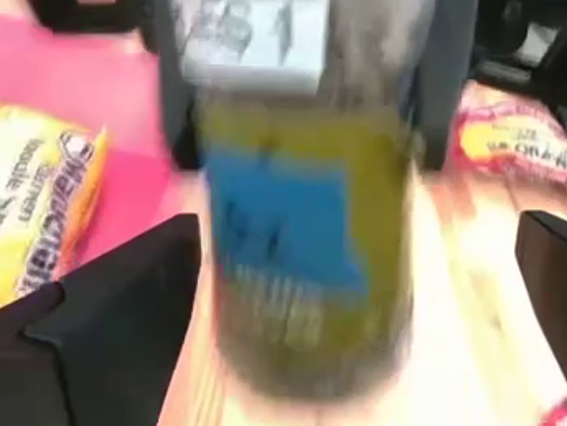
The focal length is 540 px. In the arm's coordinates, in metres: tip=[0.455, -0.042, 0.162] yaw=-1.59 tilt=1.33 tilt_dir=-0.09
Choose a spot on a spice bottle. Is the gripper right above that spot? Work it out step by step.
Spice bottle: at (304, 198)
Where the gripper would land: (369, 237)
Error right in the image ~ -0.019 m
Error up in the image ~ -0.016 m (as if seen from straight overhead; perspective puts the point's pixel above the landing spot)
Image right, in the arm's axes = (cos(yaw), sin(yaw)) = (cos(-1.59), sin(-1.59)) = (-0.019, -1.000)
Image up, in the arm's axes = (-sin(yaw), cos(yaw)) = (1.000, -0.019)
Move = error right * image right + error up * image up = -0.019 * (-0.019, -1.000) + (-0.016) * (1.000, -0.019) = (-0.016, 0.019) m
New position = tip + move = (0.455, -0.042) + (-0.016, 0.019) = (0.439, -0.023) m
Distance to move = sqrt((-0.016)**2 + 0.019**2) = 0.025 m
Lined up (within 0.02 m)? 0.025 >= 0.02, so no
